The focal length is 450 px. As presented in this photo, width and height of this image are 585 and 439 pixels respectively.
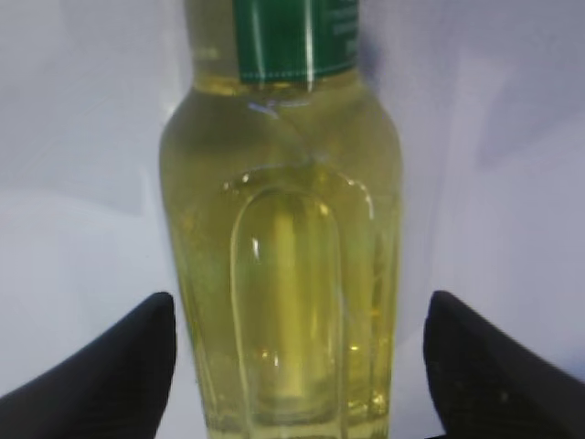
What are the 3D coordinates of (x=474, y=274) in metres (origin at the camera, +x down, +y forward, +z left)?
(0.029, 0.188, -0.076)

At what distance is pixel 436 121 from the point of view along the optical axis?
6.10 inches

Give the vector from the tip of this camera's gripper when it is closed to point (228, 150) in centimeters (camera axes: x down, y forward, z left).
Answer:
(-4.9, 2.0, 2.2)

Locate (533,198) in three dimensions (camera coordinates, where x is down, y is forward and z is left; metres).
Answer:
(-0.002, 0.172, -0.091)

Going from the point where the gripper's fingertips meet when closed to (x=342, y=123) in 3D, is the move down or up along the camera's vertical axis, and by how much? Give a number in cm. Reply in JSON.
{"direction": "up", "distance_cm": 5.8}

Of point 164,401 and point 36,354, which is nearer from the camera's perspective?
point 164,401

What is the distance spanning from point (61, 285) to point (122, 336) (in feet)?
0.331

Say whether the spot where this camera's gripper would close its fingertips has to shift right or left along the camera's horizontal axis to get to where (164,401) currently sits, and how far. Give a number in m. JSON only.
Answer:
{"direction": "left", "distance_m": 0.033}

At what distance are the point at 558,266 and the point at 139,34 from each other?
7.18 inches

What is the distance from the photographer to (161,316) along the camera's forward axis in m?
0.106

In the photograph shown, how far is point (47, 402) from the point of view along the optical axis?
70 millimetres

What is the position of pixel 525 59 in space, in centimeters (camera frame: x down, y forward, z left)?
(-4.7, 14.7, -7.5)

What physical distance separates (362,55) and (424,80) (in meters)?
0.023

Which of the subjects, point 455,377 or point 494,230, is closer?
point 455,377

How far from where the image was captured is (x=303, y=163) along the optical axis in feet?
0.463

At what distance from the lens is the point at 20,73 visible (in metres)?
0.140

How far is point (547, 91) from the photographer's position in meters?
0.153

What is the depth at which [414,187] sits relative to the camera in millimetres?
167

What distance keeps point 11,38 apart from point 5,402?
110 mm

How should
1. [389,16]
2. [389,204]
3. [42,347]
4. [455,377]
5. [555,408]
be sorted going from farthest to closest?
[42,347]
[389,204]
[389,16]
[455,377]
[555,408]

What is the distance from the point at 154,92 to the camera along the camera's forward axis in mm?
145

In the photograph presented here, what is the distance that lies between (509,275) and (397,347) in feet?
0.190

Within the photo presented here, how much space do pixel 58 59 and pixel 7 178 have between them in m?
0.047

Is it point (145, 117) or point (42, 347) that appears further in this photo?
point (42, 347)

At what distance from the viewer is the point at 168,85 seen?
0.144m

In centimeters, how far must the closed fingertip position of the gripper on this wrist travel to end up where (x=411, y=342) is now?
10.4

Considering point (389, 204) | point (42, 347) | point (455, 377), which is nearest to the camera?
point (455, 377)
